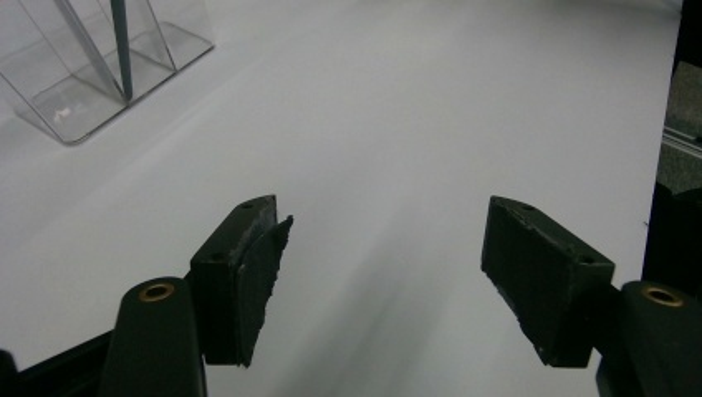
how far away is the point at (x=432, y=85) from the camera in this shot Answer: That's 26.7 centimetres.
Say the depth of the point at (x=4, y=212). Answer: 18.9 centimetres or so.
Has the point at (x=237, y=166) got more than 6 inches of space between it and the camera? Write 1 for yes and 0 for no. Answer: 1
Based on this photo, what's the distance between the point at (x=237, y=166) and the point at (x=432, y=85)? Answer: I get 15.3 centimetres.
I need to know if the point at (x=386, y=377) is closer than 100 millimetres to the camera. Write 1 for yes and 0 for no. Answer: 0
